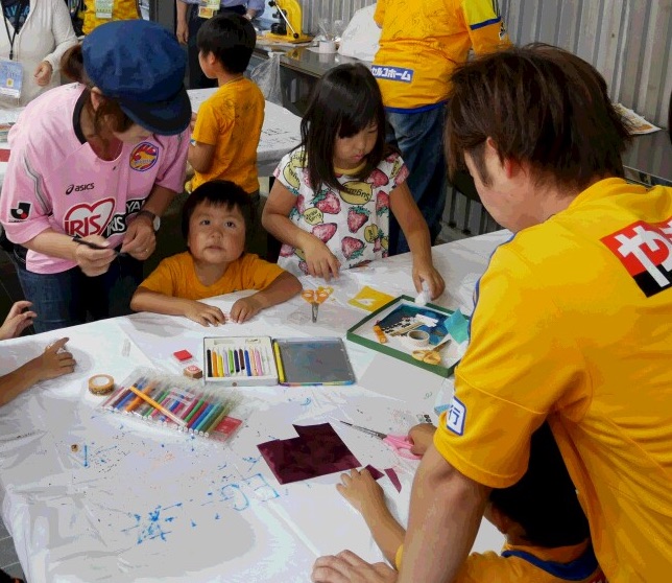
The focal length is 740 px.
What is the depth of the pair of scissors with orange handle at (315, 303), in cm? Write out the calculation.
Endpoints: (331, 287), (312, 322)
True size ≈ 10.5 cm
Size in pixels = √((331 − 312)² + (322 − 287)²) = 40 px
Distance = focal length × true size / size in pixels = 740 × 10.5 / 40 = 194.2 cm
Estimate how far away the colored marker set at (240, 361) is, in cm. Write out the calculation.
Endpoints: (203, 362), (275, 362)
True size ≈ 15.9 cm
Size in pixels = 275 − 203 = 72 px
Distance = focal length × true size / size in pixels = 740 × 15.9 / 72 = 163.4 cm
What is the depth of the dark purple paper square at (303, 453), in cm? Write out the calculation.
Endpoints: (257, 446), (361, 465)
True size ≈ 19.5 cm
Size in pixels = √((361 − 257)² + (465 − 446)²) = 106 px
Distance = focal length × true size / size in pixels = 740 × 19.5 / 106 = 136.1 cm
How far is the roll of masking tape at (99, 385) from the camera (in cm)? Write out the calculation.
Endpoints: (87, 385), (115, 385)
True size ≈ 5.6 cm
Size in pixels = 115 − 87 = 28 px
Distance = focal length × true size / size in pixels = 740 × 5.6 / 28 = 148.0 cm
